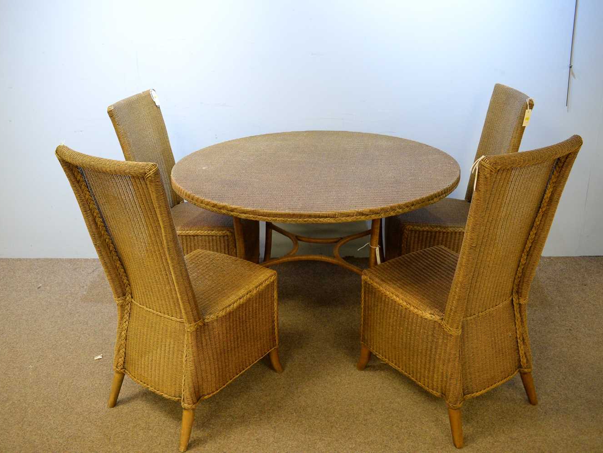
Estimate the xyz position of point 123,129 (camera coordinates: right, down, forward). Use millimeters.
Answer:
(-705, -383, 2141)

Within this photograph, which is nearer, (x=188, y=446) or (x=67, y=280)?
(x=188, y=446)

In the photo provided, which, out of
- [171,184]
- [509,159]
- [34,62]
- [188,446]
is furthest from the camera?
[34,62]

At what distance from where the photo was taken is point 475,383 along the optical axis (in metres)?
1.67

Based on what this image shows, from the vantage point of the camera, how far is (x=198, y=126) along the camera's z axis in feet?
8.56

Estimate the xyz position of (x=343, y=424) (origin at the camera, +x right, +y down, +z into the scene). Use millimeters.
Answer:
(137, 641, 1762)

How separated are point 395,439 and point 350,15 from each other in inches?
69.2

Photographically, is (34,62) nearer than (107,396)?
No

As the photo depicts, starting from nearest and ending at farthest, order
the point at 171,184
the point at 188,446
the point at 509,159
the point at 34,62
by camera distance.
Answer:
the point at 509,159
the point at 188,446
the point at 171,184
the point at 34,62

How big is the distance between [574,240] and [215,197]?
1.98 meters

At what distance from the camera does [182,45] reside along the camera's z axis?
2.47 m

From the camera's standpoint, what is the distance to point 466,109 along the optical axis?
255 centimetres

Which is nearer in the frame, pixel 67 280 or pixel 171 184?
pixel 171 184

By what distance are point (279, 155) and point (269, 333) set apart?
2.32 feet

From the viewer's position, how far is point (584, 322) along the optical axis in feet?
7.45

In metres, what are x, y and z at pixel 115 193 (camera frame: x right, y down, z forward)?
(-0.49, -0.09, 1.41)

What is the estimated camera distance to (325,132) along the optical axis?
8.17 ft

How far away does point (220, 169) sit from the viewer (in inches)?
79.3

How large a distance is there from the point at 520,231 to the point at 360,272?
26.8 inches

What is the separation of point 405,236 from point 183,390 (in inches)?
41.3

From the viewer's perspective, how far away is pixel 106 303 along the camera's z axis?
2483 millimetres

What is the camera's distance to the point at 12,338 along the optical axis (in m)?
2.25

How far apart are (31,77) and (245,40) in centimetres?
104
